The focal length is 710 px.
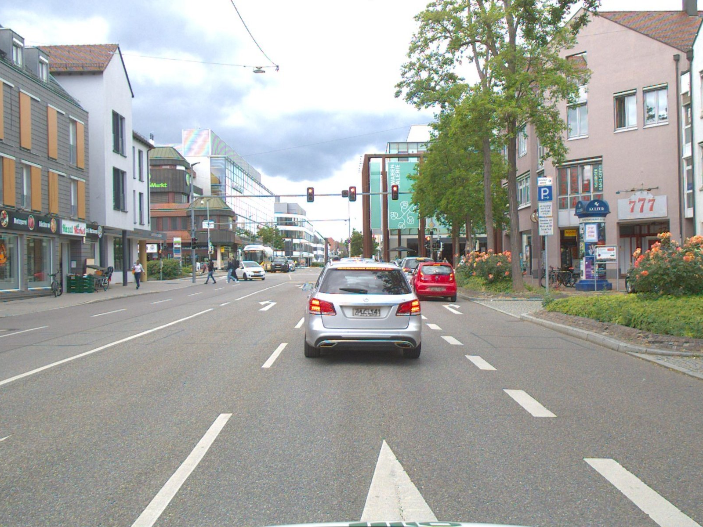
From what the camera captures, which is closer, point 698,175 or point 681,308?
point 681,308

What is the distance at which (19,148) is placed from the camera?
2934 centimetres

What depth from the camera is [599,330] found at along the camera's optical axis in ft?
46.7

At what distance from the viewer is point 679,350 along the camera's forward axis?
11430mm

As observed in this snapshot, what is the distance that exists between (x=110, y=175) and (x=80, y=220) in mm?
5548

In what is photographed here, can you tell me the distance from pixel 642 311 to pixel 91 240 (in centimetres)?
3050

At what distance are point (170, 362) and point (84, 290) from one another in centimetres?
2741

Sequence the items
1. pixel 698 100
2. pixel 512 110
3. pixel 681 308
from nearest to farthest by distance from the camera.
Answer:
1. pixel 681 308
2. pixel 512 110
3. pixel 698 100

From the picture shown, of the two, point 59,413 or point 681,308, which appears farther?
point 681,308

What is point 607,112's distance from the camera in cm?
4304

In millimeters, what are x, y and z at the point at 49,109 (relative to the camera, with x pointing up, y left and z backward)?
(6642, 13631, -32319)

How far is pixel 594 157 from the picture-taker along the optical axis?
43.9 m

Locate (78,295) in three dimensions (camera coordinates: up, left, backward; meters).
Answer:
(-1.44, 12.75, -33.51)

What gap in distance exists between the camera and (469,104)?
89.8ft

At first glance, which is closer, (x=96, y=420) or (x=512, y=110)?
(x=96, y=420)

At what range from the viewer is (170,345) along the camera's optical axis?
12381 mm

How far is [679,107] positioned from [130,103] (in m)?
32.8

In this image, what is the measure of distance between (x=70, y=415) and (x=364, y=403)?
2.92m

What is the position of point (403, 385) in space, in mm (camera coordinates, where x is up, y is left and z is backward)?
(-1420, -631, -8674)

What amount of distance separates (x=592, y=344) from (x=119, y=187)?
34999 millimetres

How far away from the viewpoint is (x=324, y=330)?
10096 millimetres

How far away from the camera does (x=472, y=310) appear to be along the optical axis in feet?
72.9

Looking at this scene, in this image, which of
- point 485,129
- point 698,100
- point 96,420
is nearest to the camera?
point 96,420
